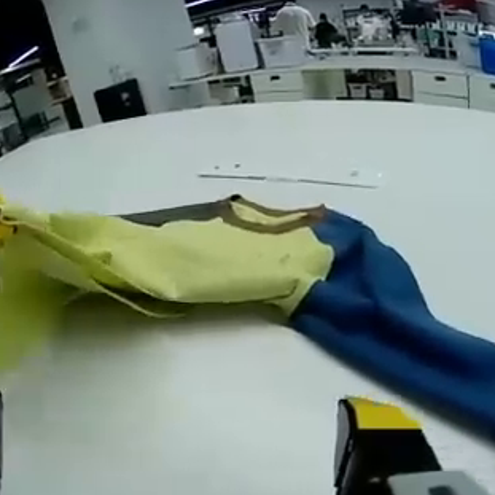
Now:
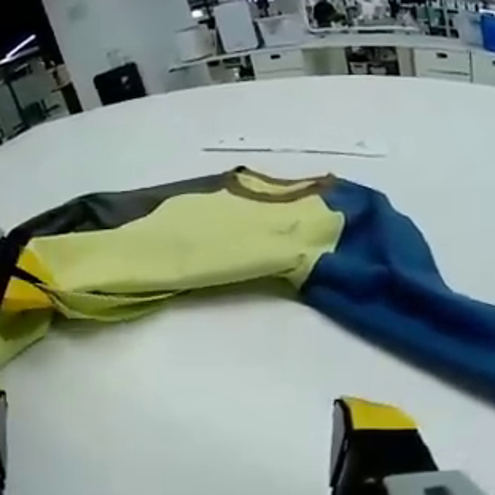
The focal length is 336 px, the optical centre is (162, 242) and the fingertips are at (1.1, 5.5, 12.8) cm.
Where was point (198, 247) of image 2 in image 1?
[194, 271]
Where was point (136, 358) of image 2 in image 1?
[131, 378]
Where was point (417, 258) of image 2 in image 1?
[403, 290]
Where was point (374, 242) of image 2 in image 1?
[362, 275]
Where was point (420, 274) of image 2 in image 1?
[406, 306]
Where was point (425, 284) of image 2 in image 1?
[410, 316]
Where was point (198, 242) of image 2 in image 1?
[194, 266]
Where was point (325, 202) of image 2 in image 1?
[316, 235]
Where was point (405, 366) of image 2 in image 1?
[389, 395]
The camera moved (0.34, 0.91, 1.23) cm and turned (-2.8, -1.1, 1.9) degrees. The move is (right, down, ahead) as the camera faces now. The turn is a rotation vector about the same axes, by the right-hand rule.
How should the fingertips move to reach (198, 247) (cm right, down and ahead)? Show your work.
Same point in image 1: (194, 271)
Lens distortion: small
Corrected for the turn = (194, 271) rotated by (2.8, 1.1, -1.9) degrees = (201, 253)
Parallax in y = 253 - 247 = 6 px, too small to triangulate
Depth ≈ 30.0 cm
Right of the camera = (x - centre x) · depth / focal length = (198 - 162) · 30.0 / 336 = 3.2 cm
Down from the camera = (y - centre y) · depth / focal length = (247 - 242) · 30.0 / 336 = 0.4 cm
Offset = (right, down, depth) - fingertips = (3.2, 0.4, 30.0) - (1.1, 5.5, 12.8) = (2.1, -5.1, 17.2) cm
If I closed now, would that point be between the fingertips? no
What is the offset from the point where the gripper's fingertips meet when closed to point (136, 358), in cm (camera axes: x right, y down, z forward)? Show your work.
Same point in image 1: (131, 378)
Lens distortion: small
Corrected for the turn = (131, 378) rotated by (2.8, 1.1, -1.9) degrees = (142, 360)
Parallax in x = 142 - 136 = 6 px, too small to triangulate
Depth ≈ 23.4 cm
Right of the camera ≈ -1.9 cm
Down from the camera ≈ 8.4 cm
Offset = (right, down, depth) - fingertips = (-1.9, 8.4, 23.4) - (1.1, 5.5, 12.8) = (-3.0, 2.9, 10.6) cm
If I closed now, would that point be between the fingertips? no
